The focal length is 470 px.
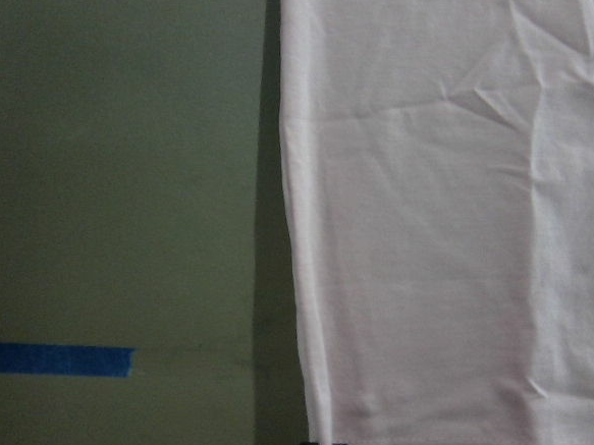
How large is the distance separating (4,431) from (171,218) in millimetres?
91

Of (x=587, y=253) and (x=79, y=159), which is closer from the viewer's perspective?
(x=79, y=159)

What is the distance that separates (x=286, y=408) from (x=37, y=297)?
3.78 inches

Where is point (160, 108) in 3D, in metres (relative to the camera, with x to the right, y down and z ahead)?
(-0.049, -0.041, 0.170)

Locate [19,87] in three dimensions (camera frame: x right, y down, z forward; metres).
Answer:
(-0.097, -0.048, 0.164)

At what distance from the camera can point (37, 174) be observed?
164 millimetres

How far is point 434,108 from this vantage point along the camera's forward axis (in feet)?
0.601

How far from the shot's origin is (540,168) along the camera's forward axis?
18.8 centimetres

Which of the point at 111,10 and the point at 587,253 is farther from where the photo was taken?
the point at 587,253

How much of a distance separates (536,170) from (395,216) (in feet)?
0.198

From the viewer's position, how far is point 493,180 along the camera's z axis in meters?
0.185

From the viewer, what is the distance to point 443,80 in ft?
0.604

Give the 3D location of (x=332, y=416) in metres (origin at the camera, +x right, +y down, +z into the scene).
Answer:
(0.013, 0.071, 0.174)

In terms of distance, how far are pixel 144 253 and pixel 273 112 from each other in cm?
6.9

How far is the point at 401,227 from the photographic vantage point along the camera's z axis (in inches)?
7.08

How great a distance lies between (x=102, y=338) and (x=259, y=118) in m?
0.096

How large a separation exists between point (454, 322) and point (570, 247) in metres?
0.056

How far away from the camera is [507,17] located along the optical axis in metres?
0.188

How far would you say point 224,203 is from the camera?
172 millimetres

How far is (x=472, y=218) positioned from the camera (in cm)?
18.4

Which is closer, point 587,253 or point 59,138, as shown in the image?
point 59,138
